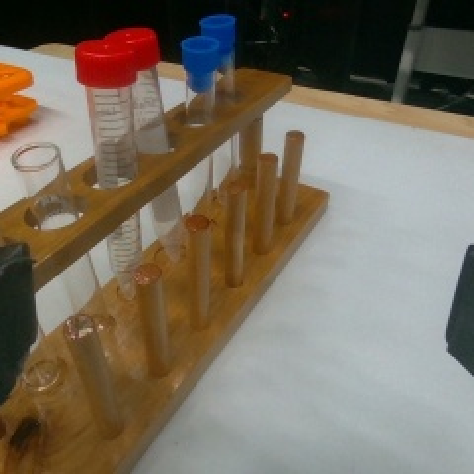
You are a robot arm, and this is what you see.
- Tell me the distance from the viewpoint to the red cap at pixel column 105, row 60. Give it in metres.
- 0.140 m
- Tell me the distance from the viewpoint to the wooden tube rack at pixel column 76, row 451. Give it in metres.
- 0.158 m
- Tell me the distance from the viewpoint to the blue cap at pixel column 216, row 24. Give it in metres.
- 0.195 m
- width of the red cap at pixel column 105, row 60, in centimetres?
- 2.0 cm
